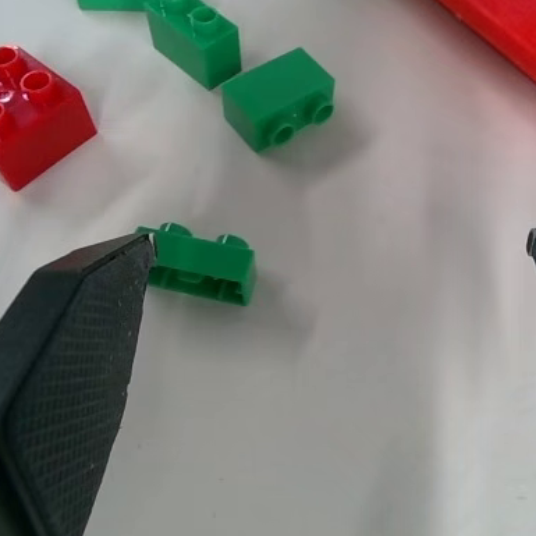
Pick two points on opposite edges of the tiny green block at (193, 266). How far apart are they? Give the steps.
Physical size ≈ 1.6 cm
Endpoints: (188, 294), (199, 236)
Size in pixels = √((199 − 188)² + (294 − 236)²) = 59 px
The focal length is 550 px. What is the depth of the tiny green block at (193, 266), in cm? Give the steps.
Depth = focal length × physical size ÷ size in pixels = 550 × 1.6 ÷ 59 = 14.9 cm
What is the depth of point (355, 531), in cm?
12.4
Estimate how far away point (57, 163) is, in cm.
17.9
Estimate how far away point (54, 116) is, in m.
0.169
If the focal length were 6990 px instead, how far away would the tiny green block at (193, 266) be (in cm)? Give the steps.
Depth = focal length × physical size ÷ size in pixels = 6990 × 1.6 ÷ 59 = 189.6 cm
